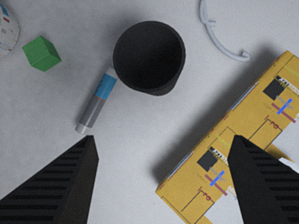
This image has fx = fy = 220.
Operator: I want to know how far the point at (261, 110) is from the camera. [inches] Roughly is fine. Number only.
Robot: 9
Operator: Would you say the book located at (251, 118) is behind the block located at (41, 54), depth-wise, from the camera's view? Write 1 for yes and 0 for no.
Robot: 0
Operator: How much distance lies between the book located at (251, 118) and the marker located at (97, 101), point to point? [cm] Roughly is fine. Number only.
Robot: 17
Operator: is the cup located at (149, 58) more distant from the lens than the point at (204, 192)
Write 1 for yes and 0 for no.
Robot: 1
